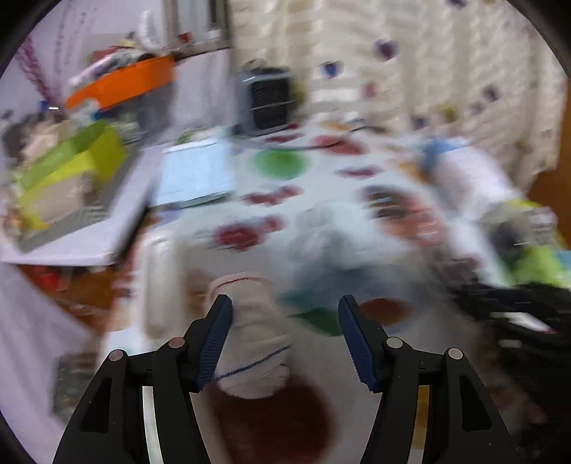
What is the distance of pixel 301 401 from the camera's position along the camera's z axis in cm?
11.9

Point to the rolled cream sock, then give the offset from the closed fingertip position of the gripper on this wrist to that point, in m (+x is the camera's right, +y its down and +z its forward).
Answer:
(253, 343), offset (-0.017, 0.021, -0.018)

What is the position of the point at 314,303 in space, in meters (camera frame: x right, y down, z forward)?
(0.023, 0.048, 0.167)

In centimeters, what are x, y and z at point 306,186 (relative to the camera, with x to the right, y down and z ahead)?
(2.6, -7.0, 26.7)

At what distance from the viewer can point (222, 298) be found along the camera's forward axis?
0.359 feet

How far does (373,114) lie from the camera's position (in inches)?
18.99

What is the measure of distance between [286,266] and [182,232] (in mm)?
119

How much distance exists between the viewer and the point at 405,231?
21.4 centimetres

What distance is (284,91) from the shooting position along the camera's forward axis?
330mm

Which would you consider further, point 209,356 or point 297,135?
point 297,135

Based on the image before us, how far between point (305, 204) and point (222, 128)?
160mm

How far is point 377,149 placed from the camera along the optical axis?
13.71 inches

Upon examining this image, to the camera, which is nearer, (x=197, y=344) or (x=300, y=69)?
(x=197, y=344)

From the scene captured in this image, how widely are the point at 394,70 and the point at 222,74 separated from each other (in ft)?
1.514

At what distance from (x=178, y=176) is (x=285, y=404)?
0.231 m

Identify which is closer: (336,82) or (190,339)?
(190,339)

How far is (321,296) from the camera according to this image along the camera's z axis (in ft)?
0.563

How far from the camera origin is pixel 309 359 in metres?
0.139
